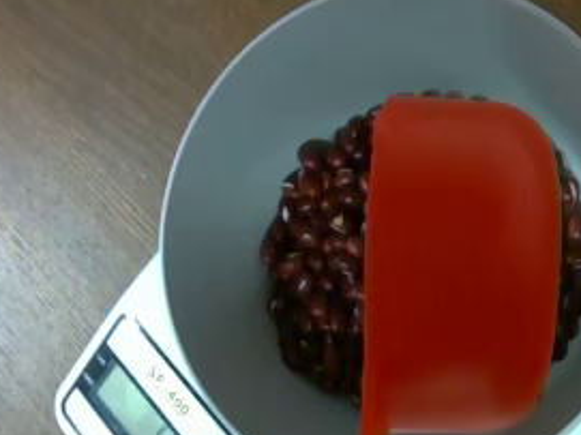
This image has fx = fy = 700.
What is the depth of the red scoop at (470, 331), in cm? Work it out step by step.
Actual span ≈ 2.7 cm
Edges: (365, 326), (554, 335)
Span in the image = sqrt((554 - 365)^2 + (335 - 326)^2) = 189 px
Distance from the camera = focal length * actual span / span in the image = 700 * 2.7 / 189 = 10.0 cm
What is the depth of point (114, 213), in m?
0.29
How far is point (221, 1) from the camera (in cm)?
27.7
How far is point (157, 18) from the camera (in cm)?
28.6
